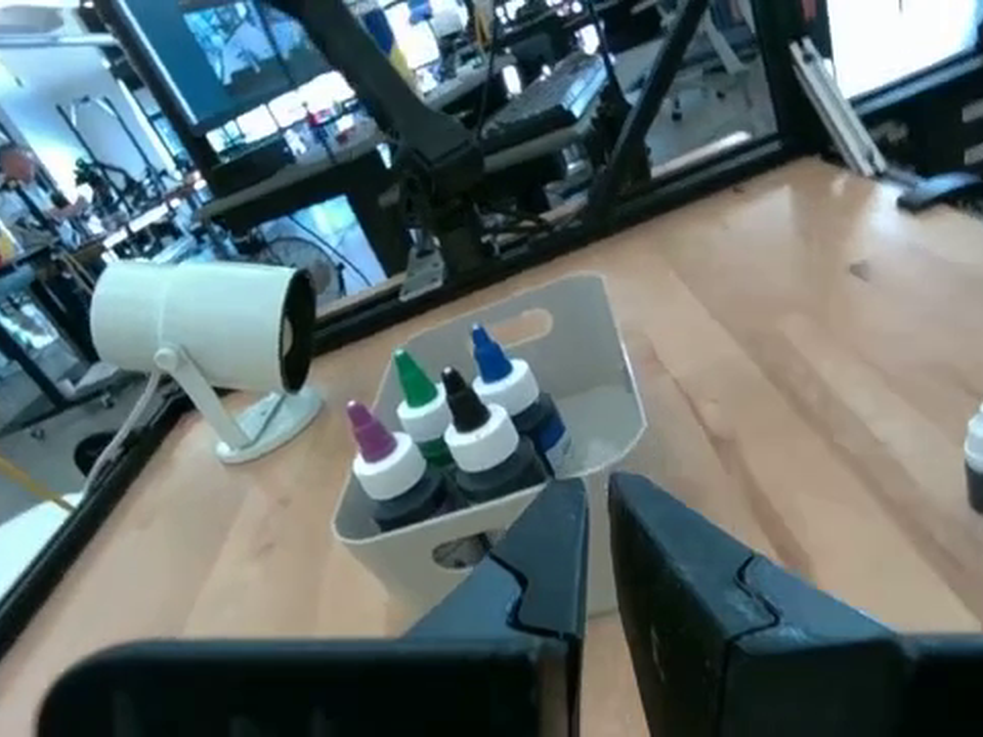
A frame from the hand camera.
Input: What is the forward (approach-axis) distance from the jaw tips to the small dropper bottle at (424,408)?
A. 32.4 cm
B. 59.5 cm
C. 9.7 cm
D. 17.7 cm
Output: D
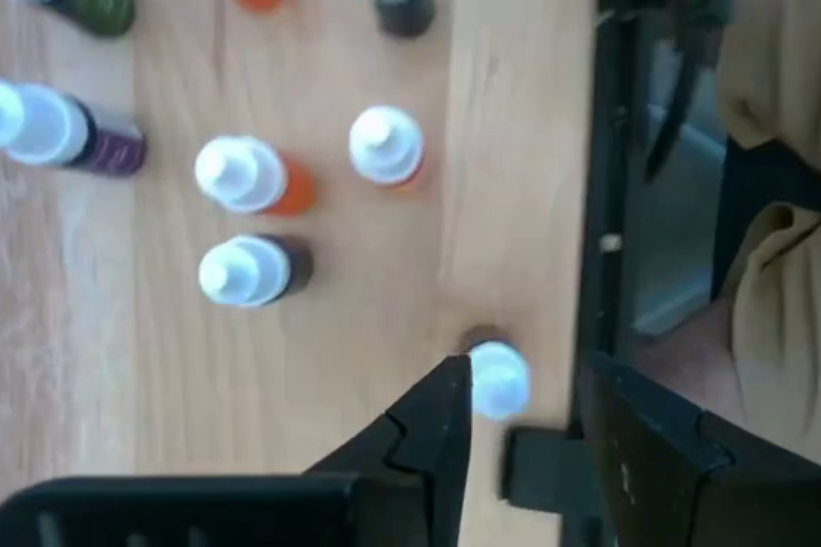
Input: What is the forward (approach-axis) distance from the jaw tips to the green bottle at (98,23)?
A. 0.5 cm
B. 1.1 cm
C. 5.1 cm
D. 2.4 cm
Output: C
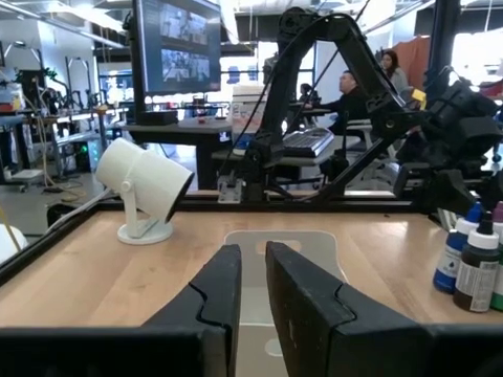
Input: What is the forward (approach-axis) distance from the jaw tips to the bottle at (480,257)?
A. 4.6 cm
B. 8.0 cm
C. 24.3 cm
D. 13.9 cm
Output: C
